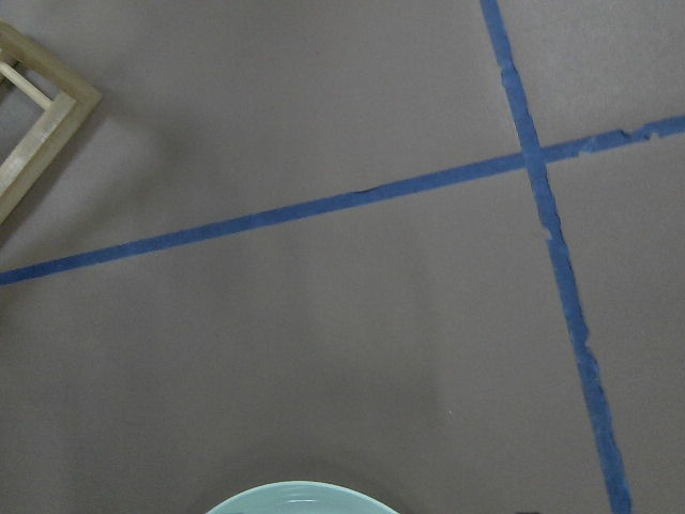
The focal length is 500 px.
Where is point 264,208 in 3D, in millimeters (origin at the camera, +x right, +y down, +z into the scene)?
(-50, -33, 322)

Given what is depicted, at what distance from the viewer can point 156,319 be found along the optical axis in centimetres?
32.5

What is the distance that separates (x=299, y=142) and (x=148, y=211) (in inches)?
4.58

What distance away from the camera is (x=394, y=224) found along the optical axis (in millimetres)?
296

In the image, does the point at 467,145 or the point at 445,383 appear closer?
the point at 445,383

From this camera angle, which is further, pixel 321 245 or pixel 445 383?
pixel 321 245

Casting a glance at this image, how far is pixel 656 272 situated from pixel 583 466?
0.344 ft

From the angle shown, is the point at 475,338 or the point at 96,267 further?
the point at 96,267

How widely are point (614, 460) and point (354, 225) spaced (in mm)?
184

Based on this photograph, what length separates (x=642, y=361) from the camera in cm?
24.8

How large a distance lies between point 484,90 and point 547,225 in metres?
0.09

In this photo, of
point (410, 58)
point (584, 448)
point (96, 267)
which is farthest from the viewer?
point (96, 267)

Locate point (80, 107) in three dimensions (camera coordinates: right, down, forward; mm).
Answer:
(-197, -114, 373)

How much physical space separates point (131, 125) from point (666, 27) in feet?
1.16

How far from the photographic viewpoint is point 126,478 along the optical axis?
0.31 meters

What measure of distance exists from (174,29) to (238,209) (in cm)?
16.1

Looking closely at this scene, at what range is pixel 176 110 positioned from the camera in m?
0.36

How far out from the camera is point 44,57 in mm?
363

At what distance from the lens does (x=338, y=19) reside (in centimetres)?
34.0

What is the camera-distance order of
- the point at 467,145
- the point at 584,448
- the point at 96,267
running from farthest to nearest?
the point at 96,267 → the point at 467,145 → the point at 584,448

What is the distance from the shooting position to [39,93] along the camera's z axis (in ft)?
1.24

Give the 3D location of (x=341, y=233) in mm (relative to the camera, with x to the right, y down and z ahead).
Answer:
(0, -15, 304)

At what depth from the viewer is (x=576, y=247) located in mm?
266
